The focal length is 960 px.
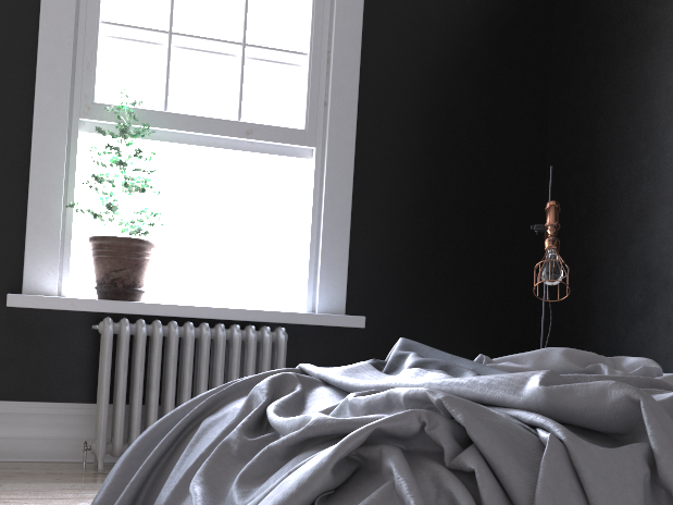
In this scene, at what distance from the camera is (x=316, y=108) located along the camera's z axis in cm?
583

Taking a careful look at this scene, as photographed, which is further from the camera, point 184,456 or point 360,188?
point 360,188

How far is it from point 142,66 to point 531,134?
8.35ft

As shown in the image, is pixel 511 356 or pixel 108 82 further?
pixel 108 82

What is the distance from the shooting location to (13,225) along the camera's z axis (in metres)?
5.34

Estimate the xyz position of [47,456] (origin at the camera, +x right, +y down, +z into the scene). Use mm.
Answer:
(-1596, 1126, 5288)

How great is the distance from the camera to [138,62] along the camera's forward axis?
18.1 feet

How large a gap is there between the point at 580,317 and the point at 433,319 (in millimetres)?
911

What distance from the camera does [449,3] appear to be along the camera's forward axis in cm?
627

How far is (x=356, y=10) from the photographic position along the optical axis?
591 centimetres

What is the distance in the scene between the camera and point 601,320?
565cm

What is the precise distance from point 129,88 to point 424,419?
13.7 feet

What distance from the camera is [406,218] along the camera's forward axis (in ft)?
20.0

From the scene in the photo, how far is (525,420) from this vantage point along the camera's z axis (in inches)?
72.0

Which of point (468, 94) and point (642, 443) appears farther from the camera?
point (468, 94)

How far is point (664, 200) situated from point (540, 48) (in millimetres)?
1706

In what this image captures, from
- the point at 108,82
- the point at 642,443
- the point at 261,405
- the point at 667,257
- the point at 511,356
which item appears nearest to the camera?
the point at 642,443

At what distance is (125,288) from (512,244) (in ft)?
8.39

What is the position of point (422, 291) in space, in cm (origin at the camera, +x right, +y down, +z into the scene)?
(55, 25, 610)

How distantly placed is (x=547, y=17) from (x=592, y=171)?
1.22m

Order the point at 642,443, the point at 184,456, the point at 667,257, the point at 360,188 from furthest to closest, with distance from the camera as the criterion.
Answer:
the point at 360,188
the point at 667,257
the point at 184,456
the point at 642,443

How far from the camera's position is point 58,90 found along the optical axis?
533 centimetres

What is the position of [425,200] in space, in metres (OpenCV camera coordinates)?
(0.57, -0.33, 6.14)
